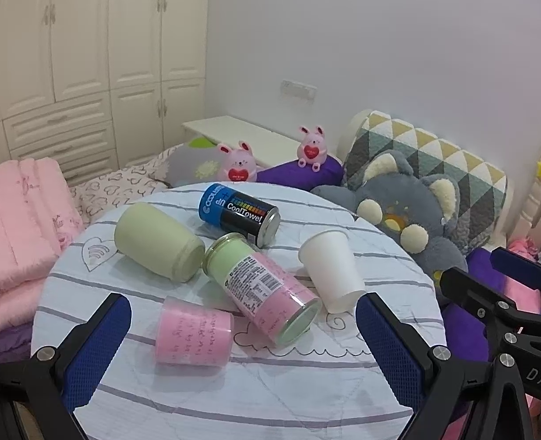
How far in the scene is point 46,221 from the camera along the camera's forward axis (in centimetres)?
65.7

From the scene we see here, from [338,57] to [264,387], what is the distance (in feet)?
4.391

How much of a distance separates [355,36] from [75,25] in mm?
1581

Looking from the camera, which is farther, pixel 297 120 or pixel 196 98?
pixel 196 98

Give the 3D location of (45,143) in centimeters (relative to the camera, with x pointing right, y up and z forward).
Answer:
(-140.9, 48.7, 123.1)

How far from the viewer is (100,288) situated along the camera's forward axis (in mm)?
283

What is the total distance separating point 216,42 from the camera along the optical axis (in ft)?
5.366

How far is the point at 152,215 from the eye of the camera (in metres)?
0.314

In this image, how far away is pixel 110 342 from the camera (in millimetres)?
82

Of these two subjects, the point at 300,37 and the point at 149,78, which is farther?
the point at 149,78

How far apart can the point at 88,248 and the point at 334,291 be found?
13.45 inches

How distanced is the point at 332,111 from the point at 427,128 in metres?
0.499

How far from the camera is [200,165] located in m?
1.214

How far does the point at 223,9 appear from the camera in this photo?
57.09 inches

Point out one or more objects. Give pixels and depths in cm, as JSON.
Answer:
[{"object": "pink-and-green jar", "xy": [265, 295], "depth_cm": 25.2}, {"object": "pale green cup", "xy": [159, 242], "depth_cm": 29.5}, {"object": "striped cloth", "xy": [248, 403], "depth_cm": 20.8}, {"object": "white paper cup", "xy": [332, 271], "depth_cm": 30.3}, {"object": "grey plush toy", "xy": [407, 214], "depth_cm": 79.2}, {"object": "pink cup", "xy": [193, 337], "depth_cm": 21.2}]

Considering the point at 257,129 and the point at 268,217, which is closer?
the point at 268,217

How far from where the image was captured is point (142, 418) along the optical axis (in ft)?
0.572

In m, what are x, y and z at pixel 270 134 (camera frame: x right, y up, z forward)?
(0.004, 0.501, 1.556)
